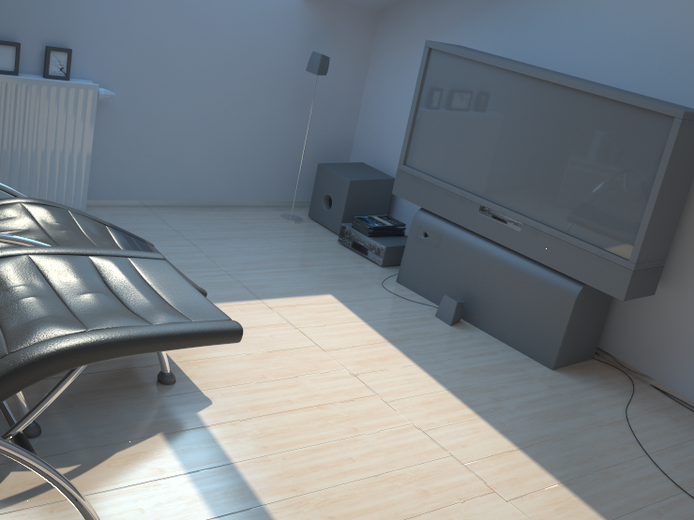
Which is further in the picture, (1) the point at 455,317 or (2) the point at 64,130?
(2) the point at 64,130

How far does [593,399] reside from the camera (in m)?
4.07

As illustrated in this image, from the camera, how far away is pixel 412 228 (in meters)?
5.01

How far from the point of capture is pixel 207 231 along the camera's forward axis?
532 centimetres

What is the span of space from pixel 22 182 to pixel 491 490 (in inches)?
130

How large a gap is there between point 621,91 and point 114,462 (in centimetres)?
292

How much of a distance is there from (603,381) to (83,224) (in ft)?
8.78

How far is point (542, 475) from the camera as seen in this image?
3.30 metres

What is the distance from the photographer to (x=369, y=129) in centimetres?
621

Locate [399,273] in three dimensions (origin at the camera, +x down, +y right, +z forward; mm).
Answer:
(81, 321, 5106)

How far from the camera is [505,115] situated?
4488mm

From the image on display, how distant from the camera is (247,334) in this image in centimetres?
401

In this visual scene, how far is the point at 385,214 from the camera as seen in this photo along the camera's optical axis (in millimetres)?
5957

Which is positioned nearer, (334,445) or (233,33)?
(334,445)

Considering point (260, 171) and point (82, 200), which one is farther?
point (260, 171)

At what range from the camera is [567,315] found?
4224mm

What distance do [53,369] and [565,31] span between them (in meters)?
3.68

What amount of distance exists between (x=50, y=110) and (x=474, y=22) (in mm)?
2646

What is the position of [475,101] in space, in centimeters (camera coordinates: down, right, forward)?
(-89, 72, 463)

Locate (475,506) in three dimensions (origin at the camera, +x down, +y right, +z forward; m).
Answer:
(0.90, 0.47, 3.01)

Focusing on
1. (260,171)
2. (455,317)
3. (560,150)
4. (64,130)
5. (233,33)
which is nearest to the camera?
(560,150)

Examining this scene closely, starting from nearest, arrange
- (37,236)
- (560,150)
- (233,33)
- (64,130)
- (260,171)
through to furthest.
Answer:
(37,236)
(560,150)
(64,130)
(233,33)
(260,171)

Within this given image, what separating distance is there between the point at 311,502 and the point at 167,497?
0.48 meters
